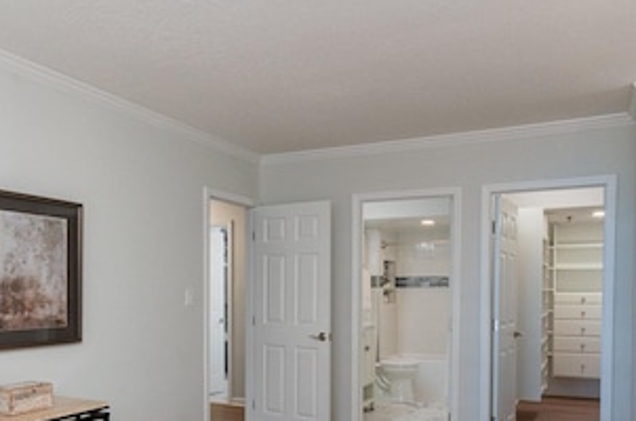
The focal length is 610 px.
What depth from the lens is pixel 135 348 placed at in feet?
12.5

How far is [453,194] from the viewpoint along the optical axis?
480 centimetres

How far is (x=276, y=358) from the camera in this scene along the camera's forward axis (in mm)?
5157

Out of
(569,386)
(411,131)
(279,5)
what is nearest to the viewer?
(279,5)

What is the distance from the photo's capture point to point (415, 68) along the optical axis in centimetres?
338

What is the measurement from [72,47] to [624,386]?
3.96m

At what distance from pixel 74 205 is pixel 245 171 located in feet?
6.74

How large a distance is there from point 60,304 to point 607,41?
3.07m

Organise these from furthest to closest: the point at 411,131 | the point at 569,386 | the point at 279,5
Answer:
the point at 569,386 → the point at 411,131 → the point at 279,5

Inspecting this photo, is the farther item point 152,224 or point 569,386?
point 569,386

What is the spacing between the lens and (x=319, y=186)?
528cm

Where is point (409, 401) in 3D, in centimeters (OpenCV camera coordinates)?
(104, 221, 688)

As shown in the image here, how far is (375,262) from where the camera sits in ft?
24.9

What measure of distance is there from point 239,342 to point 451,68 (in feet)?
14.9

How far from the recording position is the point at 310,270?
16.7ft

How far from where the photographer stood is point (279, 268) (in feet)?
17.2

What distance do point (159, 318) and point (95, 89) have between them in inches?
60.7

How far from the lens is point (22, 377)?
117 inches

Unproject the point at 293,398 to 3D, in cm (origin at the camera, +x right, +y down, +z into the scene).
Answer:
(-21, 162, 502)

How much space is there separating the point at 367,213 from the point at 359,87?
3094mm

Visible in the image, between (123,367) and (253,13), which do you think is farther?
(123,367)

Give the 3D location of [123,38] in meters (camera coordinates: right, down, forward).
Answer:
(-0.92, -0.79, 2.90)

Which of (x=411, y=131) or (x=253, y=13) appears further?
(x=411, y=131)
